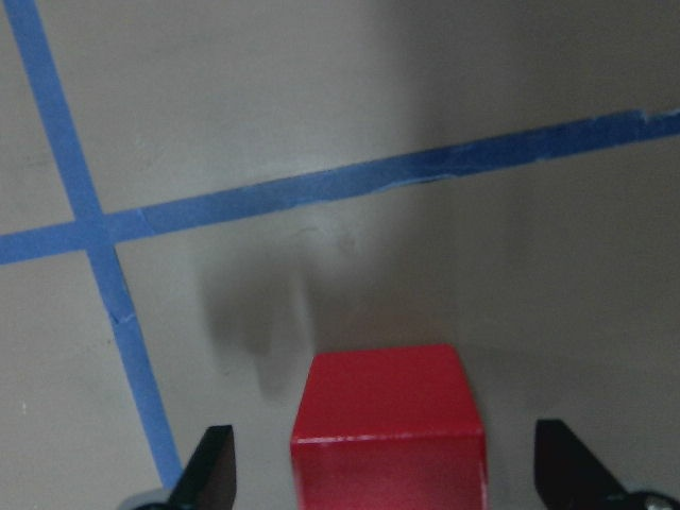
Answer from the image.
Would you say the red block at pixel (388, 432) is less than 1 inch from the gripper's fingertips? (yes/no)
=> no
